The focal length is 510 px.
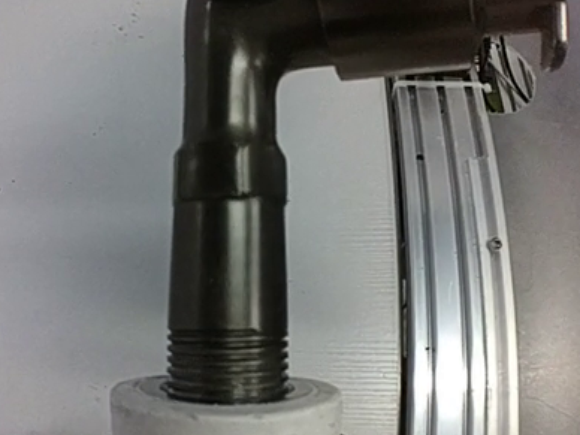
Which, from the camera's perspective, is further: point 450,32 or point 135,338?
point 135,338

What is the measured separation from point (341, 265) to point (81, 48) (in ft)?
1.281

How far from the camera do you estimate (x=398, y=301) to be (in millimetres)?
416

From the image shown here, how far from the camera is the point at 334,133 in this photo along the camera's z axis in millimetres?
481

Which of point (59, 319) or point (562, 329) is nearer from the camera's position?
point (562, 329)

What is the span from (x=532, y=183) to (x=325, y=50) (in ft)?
1.388

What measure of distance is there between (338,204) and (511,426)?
9.54 inches

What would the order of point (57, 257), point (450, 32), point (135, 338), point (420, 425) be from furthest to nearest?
point (57, 257) → point (135, 338) → point (420, 425) → point (450, 32)

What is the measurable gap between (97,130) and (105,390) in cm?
26.1

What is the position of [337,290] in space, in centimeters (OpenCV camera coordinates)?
(4.0, 6.1, 42.1)

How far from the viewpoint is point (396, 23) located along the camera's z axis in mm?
74

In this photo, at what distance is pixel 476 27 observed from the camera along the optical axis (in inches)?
2.88

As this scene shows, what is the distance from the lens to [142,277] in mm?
429

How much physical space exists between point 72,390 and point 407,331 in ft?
0.936

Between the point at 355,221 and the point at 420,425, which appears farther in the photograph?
the point at 355,221

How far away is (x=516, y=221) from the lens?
427 millimetres

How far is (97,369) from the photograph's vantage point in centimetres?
39.8

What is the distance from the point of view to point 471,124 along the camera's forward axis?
466mm

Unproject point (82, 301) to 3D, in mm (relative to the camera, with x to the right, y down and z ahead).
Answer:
(-182, 76, 422)

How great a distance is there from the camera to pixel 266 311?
3.05 inches

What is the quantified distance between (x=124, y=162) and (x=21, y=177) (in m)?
0.117

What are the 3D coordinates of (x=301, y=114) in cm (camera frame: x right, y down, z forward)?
(1.2, -10.0, 49.1)

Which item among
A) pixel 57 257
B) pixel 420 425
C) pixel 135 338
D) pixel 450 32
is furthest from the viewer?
pixel 57 257
